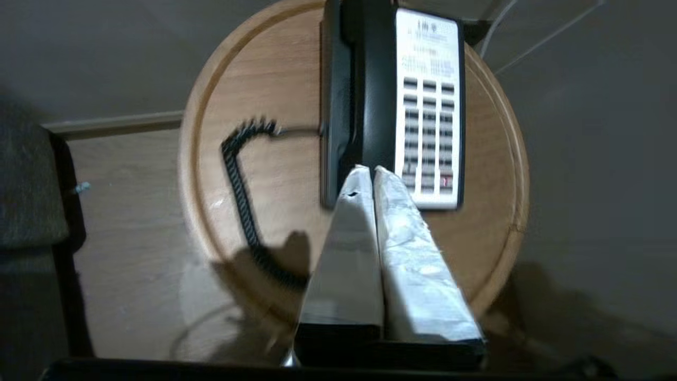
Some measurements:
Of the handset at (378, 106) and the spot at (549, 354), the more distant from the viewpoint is the spot at (549, 354).
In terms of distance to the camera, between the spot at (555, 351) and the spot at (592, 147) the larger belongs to the spot at (555, 351).
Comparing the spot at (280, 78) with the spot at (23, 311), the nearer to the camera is the spot at (280, 78).
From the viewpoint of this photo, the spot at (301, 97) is 14.5 inches away.
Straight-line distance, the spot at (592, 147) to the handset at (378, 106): 28.8 inches.
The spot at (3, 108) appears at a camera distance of 21.6 inches.
